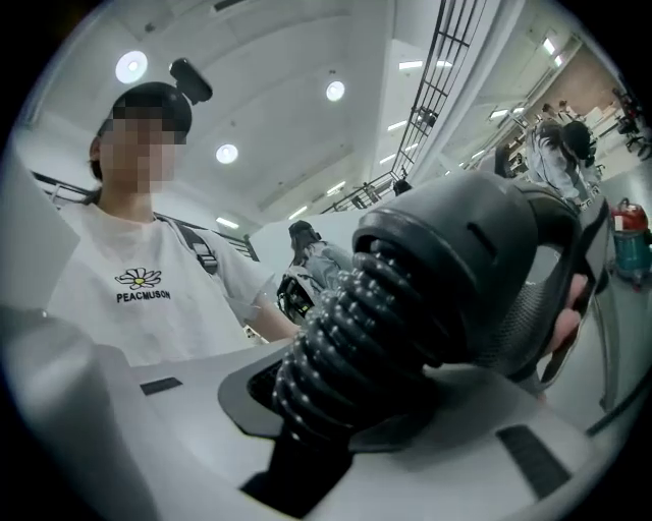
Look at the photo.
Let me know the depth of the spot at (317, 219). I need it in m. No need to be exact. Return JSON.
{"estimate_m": 3.9}

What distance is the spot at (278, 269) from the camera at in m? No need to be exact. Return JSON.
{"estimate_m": 4.1}

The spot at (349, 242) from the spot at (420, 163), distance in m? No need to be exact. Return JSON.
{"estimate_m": 3.4}

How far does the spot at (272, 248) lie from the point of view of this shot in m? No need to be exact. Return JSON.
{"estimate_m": 4.1}

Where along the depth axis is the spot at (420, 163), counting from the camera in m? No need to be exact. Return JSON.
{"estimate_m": 3.8}

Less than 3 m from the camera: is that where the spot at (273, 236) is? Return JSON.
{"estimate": false}

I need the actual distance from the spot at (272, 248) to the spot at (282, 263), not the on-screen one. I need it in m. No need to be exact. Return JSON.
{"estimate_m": 0.5}

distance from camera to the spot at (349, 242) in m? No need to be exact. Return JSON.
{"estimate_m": 3.8}

